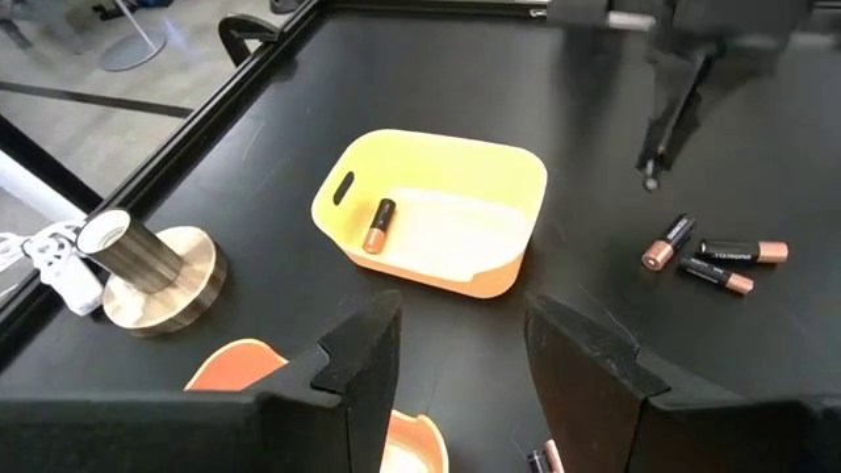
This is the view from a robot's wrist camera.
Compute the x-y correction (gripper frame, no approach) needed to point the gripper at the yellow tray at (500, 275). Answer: Right: 3.9 centimetres and down: 6.2 centimetres
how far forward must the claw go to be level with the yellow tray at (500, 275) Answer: 16.2 centimetres
